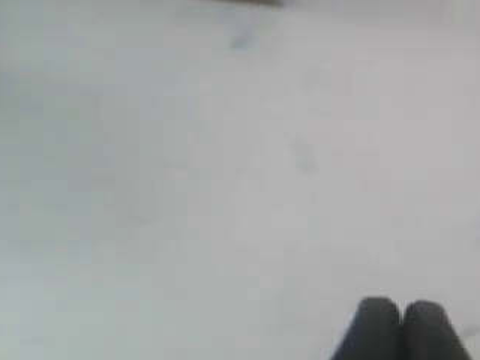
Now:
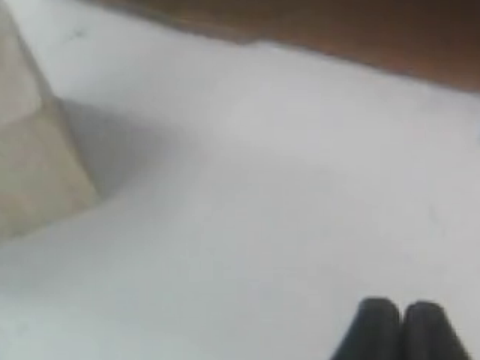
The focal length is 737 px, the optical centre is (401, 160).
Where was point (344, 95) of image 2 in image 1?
[105, 12]
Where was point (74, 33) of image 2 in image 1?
out of view
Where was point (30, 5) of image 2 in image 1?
out of view
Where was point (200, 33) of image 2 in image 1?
out of view
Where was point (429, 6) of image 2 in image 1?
out of view
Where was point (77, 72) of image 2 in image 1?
out of view
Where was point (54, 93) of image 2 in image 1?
out of view
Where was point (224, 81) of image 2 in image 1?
out of view
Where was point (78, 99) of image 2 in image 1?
out of view
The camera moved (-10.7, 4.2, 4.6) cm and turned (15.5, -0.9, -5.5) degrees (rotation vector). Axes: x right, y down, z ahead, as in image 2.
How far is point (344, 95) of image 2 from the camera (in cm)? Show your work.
In image 1: (105, 12)
Lens distortion: small
Without the rotation = (105, 12) rotated by (-15.5, 0.9, 5.5) degrees = (130, 187)
Parallax in x = 130 - 344 = -214 px
Pixels from centre = 130 - 401 = -271 px
Depth = (focal length * move right - pixels from centre * move ahead) / parallax = (737 * (-10.7) - (-271) * 4.6) / (-214) = (-7885.9 - (-1246.6)) / (-214) = -6639.3 / (-214) = 31.0 cm
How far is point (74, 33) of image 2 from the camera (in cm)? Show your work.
In image 1: out of view, so can't triangulate
Estimated depth ~ 32.8 cm
